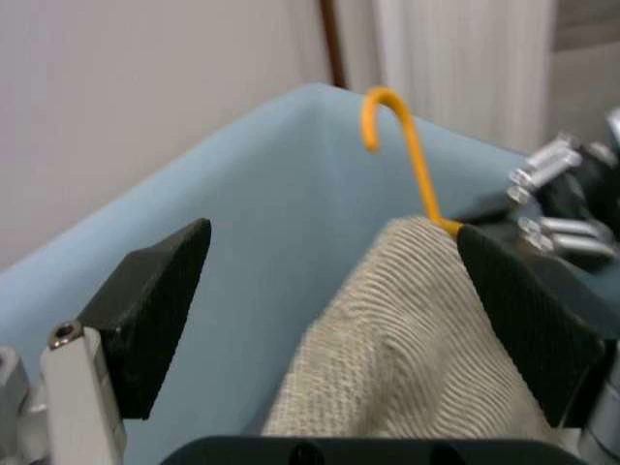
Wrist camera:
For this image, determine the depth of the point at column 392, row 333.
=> about 20.2 centimeters
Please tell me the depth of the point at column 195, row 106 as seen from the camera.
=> about 68.0 centimeters
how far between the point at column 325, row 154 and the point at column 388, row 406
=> about 61.2 centimeters
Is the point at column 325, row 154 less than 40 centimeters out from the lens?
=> no
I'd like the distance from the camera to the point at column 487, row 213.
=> about 28.9 centimeters
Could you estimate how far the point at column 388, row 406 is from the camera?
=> about 19.5 centimeters
